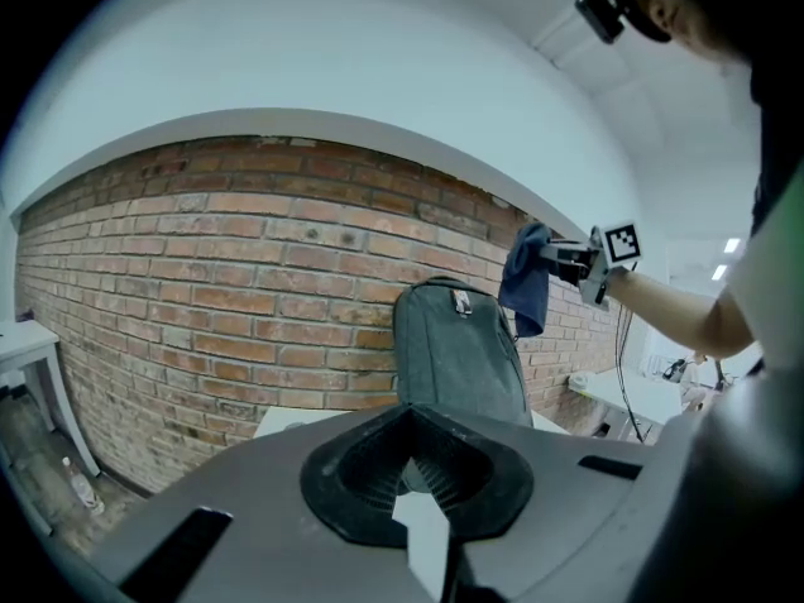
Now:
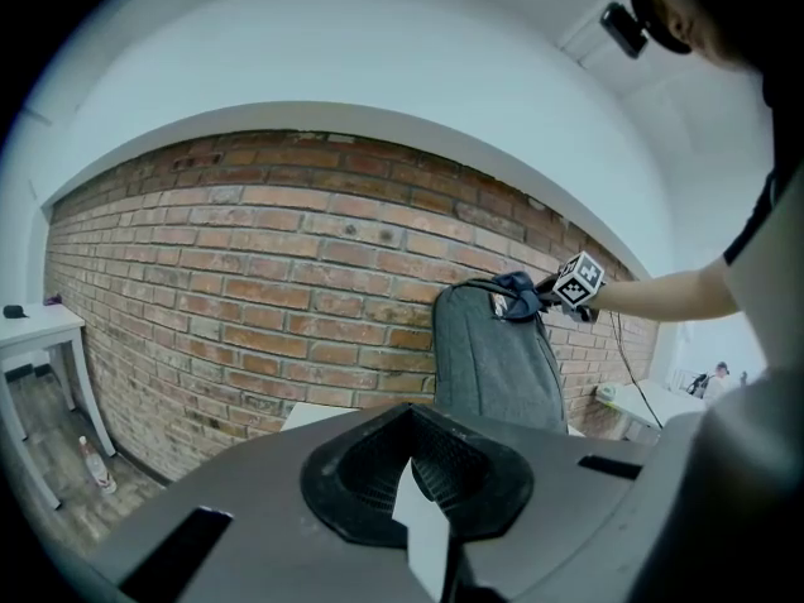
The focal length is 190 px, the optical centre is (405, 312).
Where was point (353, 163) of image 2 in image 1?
[314, 167]
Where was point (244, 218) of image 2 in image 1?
[209, 225]
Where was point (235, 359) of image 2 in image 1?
[208, 367]
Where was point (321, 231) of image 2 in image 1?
[284, 237]
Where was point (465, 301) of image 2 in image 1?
[426, 300]
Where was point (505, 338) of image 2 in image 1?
[464, 334]
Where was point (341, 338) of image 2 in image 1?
[308, 341]
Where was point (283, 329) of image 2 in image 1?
[251, 335]
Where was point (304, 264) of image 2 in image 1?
[267, 270]
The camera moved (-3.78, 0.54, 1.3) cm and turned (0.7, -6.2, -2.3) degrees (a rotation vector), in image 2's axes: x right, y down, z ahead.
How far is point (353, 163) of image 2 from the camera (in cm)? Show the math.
Same point in image 1: (314, 167)
Lens distortion: too large to triangulate
Depth ≈ 39.3 cm
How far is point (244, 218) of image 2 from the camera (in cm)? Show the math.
Same point in image 1: (209, 225)
Lens distortion: too large to triangulate
Depth ≈ 35.7 cm
